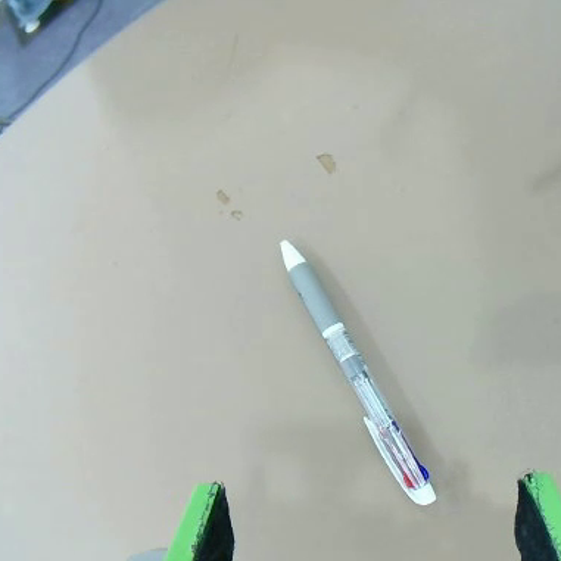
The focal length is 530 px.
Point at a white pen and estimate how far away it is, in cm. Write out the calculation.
Location: (358, 371)
Endpoints: (280, 245), (427, 503)
Size in pixels = √((427 - 280)² + (503 - 245)²) = 297 px
True size ≈ 14.0 cm
Depth = focal length × true size / size in pixels = 530 × 14.0 / 297 = 25.0 cm
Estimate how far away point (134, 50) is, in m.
0.293
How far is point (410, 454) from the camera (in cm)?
23.6
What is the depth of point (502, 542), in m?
0.232
